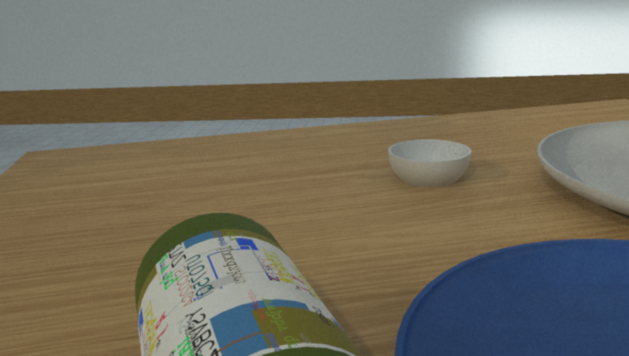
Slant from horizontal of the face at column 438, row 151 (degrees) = 74
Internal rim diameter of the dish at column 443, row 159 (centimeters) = 5
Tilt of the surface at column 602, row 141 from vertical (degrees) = 60
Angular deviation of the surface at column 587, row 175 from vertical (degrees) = 90
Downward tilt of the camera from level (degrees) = 19
